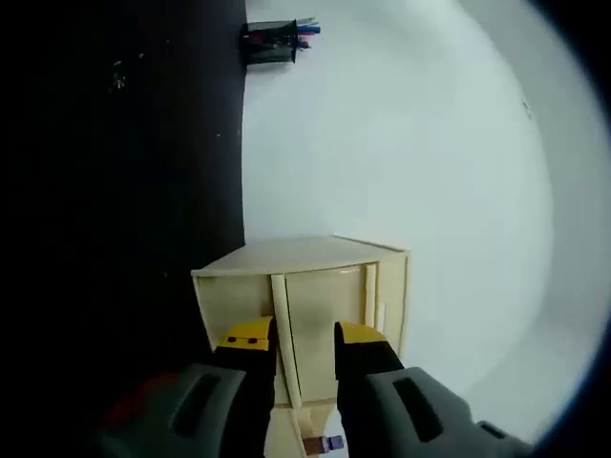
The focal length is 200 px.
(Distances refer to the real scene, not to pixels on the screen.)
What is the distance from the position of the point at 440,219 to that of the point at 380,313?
0.38 meters

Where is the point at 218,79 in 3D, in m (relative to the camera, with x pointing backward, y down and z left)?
(-0.157, -0.161, 0.099)

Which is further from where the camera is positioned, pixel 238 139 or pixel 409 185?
pixel 409 185

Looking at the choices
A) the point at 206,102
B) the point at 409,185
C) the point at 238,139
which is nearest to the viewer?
the point at 206,102

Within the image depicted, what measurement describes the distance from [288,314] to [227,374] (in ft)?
0.23

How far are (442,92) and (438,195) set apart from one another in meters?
0.34

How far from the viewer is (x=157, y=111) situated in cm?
7.0

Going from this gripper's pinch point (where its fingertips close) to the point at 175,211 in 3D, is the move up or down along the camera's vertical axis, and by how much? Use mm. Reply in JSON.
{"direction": "up", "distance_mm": 61}

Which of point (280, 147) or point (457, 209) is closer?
point (280, 147)

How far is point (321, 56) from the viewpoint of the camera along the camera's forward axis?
0.35 meters

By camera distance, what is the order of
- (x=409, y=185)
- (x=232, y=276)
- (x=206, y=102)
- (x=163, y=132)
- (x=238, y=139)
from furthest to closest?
1. (x=409, y=185)
2. (x=238, y=139)
3. (x=206, y=102)
4. (x=232, y=276)
5. (x=163, y=132)

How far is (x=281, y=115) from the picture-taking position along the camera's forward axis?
1.136 feet

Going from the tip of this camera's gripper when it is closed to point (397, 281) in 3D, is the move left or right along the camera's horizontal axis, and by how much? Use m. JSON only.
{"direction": "right", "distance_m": 0.067}

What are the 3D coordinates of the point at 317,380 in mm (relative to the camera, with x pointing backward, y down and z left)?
(-131, 123, -6)

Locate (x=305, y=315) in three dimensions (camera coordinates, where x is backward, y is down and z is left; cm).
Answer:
(-12.6, 5.7, 0.3)

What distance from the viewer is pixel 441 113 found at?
0.40 metres

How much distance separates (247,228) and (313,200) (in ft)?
0.42

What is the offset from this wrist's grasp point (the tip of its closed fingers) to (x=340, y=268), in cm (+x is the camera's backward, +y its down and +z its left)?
(-0.6, -2.4, -2.2)

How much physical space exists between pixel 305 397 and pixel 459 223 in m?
0.50

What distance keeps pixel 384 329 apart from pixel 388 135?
383 mm

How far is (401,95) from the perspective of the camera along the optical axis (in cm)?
38.0

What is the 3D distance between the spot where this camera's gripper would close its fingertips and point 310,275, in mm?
21

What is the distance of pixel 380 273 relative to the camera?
0.13 m

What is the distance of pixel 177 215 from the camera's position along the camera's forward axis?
10.8cm

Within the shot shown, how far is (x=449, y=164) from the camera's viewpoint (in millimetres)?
404

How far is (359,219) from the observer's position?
37.4cm
